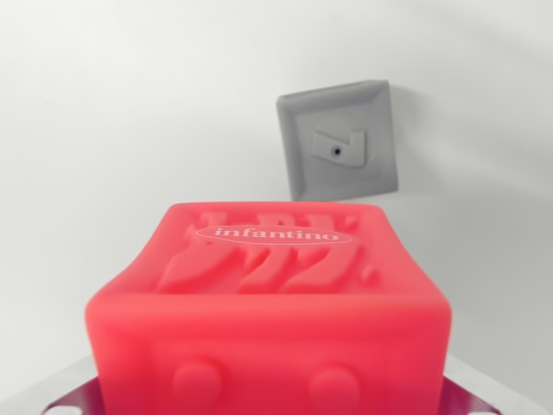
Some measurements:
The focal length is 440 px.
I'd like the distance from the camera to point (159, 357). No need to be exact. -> I'd estimate 7 centimeters.
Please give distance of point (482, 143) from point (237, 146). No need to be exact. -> Looks like 15 centimeters.
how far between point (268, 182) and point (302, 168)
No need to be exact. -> 5 centimeters
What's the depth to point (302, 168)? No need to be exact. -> Close to 22 centimeters.
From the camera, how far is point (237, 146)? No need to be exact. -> That's 27 centimeters.
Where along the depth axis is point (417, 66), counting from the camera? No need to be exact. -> The depth is 25 centimeters.
